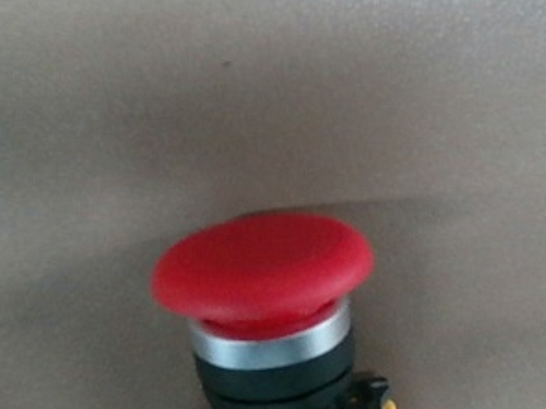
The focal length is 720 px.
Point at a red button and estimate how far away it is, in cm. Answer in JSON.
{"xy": [267, 274], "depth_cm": 11.9}
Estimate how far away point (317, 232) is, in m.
0.130
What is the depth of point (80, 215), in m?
0.137
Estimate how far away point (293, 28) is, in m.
0.129
